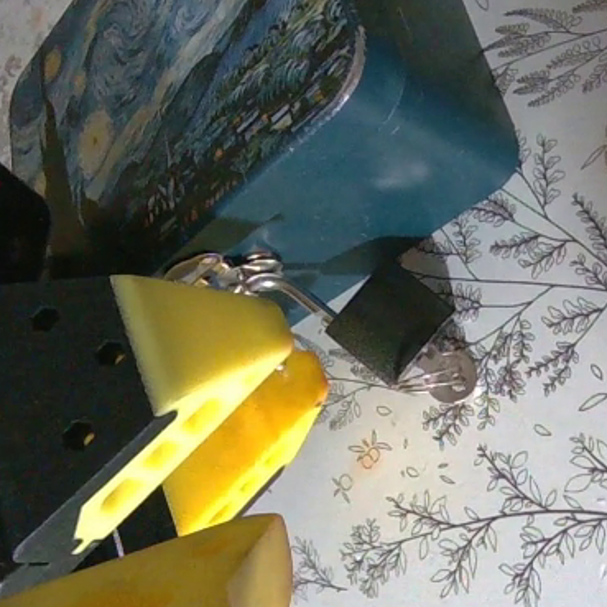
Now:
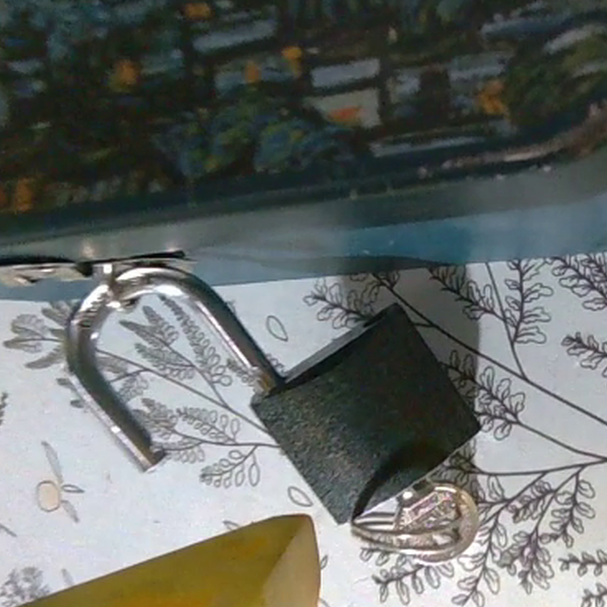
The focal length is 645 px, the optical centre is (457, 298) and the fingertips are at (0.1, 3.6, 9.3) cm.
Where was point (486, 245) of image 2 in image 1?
[419, 207]
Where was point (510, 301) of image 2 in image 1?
[458, 243]
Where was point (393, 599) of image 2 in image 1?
[447, 445]
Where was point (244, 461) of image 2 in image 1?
[350, 405]
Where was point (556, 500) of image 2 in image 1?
[513, 339]
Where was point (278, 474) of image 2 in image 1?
[370, 402]
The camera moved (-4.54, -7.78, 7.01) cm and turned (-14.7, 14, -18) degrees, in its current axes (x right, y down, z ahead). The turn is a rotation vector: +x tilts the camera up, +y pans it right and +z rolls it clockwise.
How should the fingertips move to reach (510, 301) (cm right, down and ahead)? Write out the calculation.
Match in image 1: (458, 243)
Lens distortion: small
Corrected for the turn = (458, 243) rotated by (14.7, -14, 18) degrees = (341, 44)
Disparity in y = 44 - 301 = -257 px
Pixels from centre = 44 - 298 = -254 px
Depth = (focal length · move down - pixels from centre · move ahead) / disparity = (645 · (-7.78) - (-254) · 7.01) / (-257) = (-5018.1 - (-1780.54)) / (-257) = -3237.56 / (-257) = 12.6 cm
Right of the camera = (x - centre x) · depth / focal length = (510 - 457) · 12.6 / 645 = 1.0 cm
Down from the camera = (y - centre y) · depth / focal length = (301 - 298) · 12.6 / 645 = 0.1 cm
Offset = (right, down, depth) - fingertips = (1.0, 0.1, 12.6) - (0.1, 3.6, 9.3) = (0.9, -3.5, 3.3) cm
If I closed now, would that point be between the fingertips? no
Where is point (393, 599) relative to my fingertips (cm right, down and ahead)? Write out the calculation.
Match in image 1: (447, 445)
Lens distortion: small
Corrected for the turn = (447, 445) rotated by (14.7, -14, 18) degrees = (269, 246)
Disparity in y = 246 - 599 = -353 px
Pixels from centre = 246 - 298 = -52 px
Depth = (focal length · move down - pixels from centre · move ahead) / disparity = (645 · (-7.78) - (-52) · 7.01) / (-353) = (-5018.1 - (-364.52)) / (-353) = -4653.58 / (-353) = 13.2 cm
Right of the camera = (x - centre x) · depth / focal length = (393 - 457) · 13.2 / 645 = -1.3 cm
Down from the camera = (y - centre y) · depth / focal length = (599 - 298) · 13.2 / 645 = 6.2 cm
Offset = (right, down, depth) - fingertips = (-1.3, 6.2, 13.2) - (0.1, 3.6, 9.3) = (-1.4, 2.6, 3.9) cm
If I closed now, would that point be between the fingertips? no
